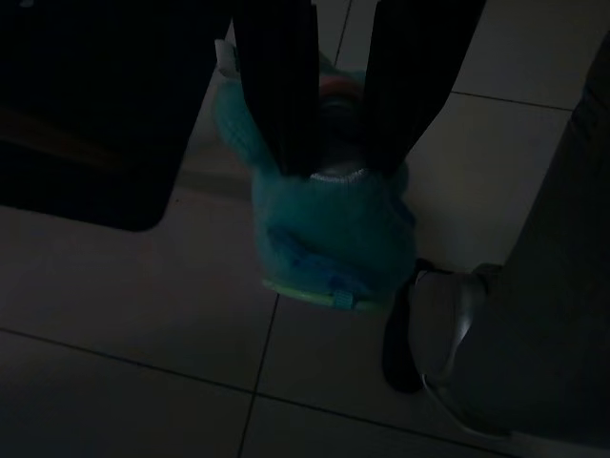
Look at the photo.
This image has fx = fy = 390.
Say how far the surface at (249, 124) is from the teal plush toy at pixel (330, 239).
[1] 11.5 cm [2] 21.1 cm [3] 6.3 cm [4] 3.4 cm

4

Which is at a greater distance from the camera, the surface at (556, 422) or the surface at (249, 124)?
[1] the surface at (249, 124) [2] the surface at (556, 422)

2

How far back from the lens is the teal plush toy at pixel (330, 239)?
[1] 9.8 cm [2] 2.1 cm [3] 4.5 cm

1

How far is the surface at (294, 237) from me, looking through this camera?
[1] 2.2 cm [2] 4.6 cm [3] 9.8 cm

3

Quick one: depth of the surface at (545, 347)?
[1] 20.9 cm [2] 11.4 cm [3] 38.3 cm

2

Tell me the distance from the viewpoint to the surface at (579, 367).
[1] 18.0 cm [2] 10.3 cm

2

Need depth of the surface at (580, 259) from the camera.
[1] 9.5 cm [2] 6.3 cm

1

